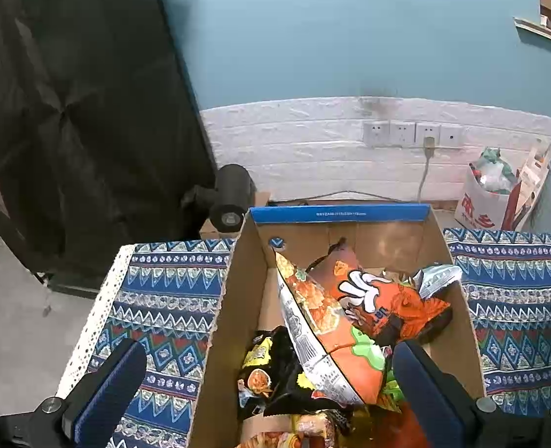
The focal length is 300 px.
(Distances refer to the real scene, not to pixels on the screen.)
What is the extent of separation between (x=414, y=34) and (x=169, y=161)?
0.772 m

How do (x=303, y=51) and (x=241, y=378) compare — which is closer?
(x=241, y=378)

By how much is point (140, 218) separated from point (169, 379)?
0.431 m

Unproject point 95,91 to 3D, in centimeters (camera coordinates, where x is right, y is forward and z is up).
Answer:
(-34.1, 46.7, 26.6)

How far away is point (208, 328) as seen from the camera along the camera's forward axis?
38.9 cm

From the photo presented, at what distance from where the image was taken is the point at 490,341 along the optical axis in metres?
0.276

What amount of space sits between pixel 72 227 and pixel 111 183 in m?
0.163

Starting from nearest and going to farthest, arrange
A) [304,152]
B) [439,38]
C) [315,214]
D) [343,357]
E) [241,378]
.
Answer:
[343,357]
[241,378]
[315,214]
[439,38]
[304,152]

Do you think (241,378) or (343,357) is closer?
(343,357)

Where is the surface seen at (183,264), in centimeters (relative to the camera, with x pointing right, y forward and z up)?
(-14.9, 46.9, -6.4)

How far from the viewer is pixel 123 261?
1.614ft

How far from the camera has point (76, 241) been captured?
61.5 centimetres

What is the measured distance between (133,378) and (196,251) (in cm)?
40.2

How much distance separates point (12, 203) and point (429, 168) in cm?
121.8

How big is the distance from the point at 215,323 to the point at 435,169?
0.954m

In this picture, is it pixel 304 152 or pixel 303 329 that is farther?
pixel 304 152

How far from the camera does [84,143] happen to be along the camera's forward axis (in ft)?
1.524

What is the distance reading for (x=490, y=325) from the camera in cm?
29.4

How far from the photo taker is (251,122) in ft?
3.055

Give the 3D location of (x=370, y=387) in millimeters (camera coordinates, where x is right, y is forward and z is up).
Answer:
(66, 178, -111)

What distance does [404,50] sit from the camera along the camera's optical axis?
2.291 ft

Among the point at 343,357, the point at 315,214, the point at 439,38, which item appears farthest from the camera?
the point at 439,38

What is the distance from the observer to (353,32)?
27.34 inches
